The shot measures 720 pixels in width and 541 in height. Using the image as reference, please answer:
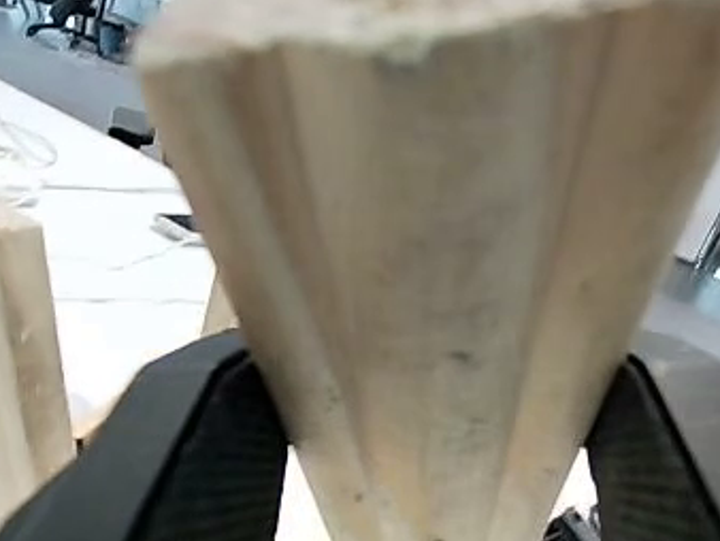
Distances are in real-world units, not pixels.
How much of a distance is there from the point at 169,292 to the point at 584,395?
654mm

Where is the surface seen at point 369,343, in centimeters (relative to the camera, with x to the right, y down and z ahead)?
(0.1, 0.8, 6.8)

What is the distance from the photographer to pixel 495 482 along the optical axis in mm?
88

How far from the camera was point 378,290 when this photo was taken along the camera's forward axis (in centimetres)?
6.3

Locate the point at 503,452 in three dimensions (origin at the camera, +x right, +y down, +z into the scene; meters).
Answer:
(0.019, 0.024, 0.082)

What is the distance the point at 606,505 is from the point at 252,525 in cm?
4.4

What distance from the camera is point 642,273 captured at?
62 mm

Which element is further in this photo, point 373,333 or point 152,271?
point 152,271

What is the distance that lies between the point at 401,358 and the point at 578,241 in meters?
0.022

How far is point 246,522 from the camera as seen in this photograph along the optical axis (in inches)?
2.99

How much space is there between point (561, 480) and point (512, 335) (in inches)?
1.55

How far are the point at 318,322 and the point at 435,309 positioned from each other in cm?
1.3

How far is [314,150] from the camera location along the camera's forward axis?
0.054 meters

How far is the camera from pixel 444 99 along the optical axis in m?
0.049

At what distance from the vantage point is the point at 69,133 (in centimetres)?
113.1

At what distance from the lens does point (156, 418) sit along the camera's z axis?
67 mm

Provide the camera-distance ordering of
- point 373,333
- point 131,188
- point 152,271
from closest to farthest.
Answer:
point 373,333 < point 152,271 < point 131,188

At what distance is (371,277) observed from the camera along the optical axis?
6.2 cm

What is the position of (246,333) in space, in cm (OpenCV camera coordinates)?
(-1.3, 0.7, 7.5)

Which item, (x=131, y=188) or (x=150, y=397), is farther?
(x=131, y=188)

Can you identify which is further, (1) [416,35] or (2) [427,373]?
(2) [427,373]

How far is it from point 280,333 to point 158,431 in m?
0.015

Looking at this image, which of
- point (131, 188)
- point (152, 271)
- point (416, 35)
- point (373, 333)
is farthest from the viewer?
point (131, 188)
